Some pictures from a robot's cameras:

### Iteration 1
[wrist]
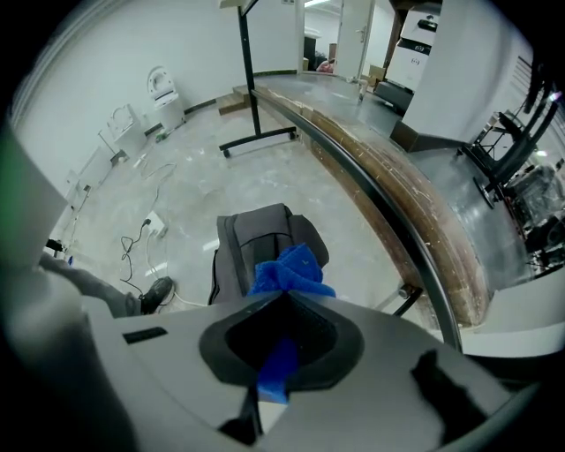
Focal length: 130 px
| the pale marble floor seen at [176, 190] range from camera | 71.8 centimeters |

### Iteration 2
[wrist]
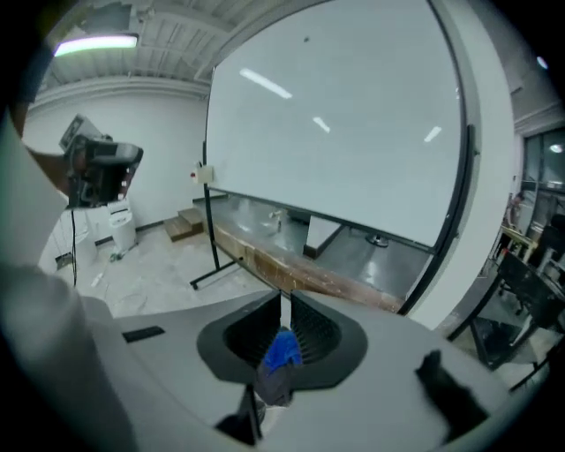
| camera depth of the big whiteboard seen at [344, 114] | 26.6 centimeters |
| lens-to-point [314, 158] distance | 35.5 centimeters |
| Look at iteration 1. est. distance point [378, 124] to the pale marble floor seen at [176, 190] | 129.2 centimeters |
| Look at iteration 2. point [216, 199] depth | 290.9 centimeters |
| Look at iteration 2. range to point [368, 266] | 101.6 centimeters |
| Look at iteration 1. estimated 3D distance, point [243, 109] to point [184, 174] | 127.9 centimeters |
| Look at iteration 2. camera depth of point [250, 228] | 158.0 centimeters |
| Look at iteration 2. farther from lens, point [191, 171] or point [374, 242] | point [191, 171] |
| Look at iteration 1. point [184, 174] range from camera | 78.7 centimeters |
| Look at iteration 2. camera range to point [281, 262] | 101.8 centimeters |
